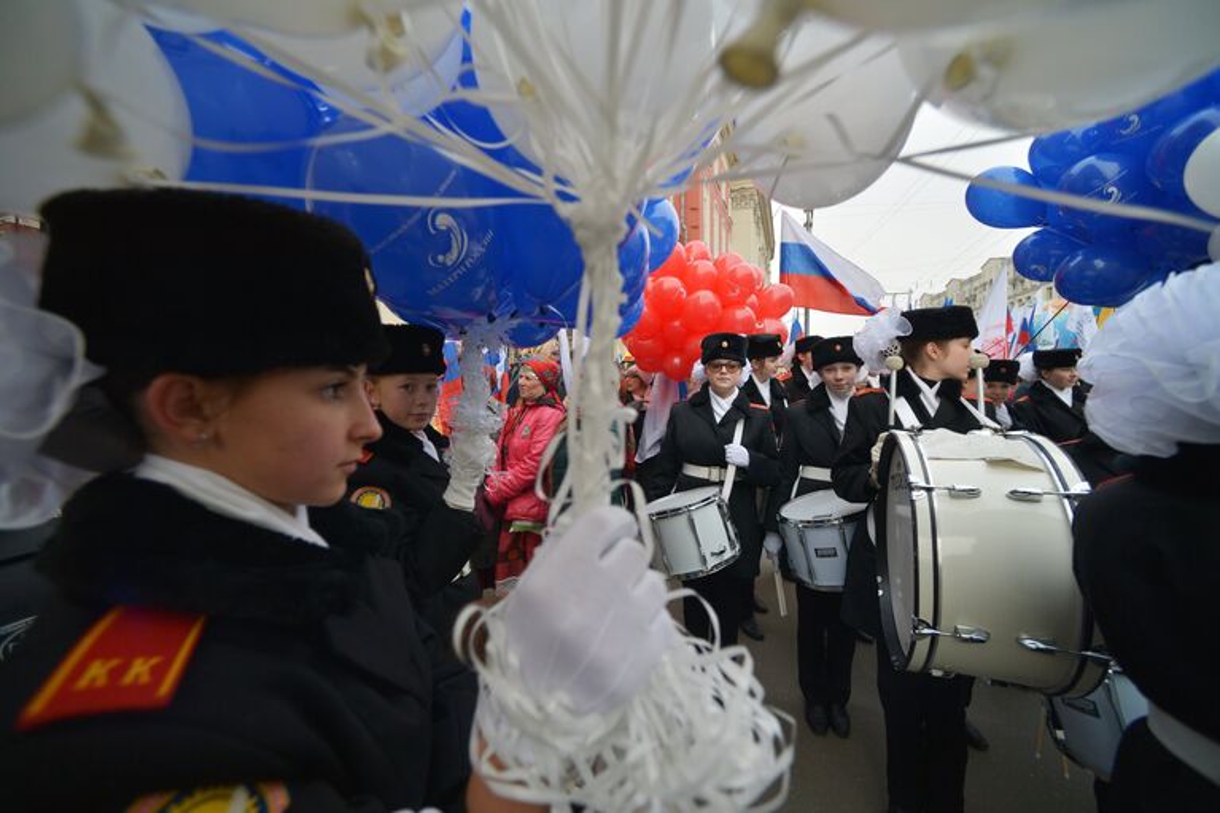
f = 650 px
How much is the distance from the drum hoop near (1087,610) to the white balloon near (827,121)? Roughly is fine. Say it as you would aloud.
one hundred twelve centimetres

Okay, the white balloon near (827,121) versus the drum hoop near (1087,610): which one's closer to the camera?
the white balloon

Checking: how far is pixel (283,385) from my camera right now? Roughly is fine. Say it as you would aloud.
sixty-six centimetres

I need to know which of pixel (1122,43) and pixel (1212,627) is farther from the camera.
pixel (1212,627)

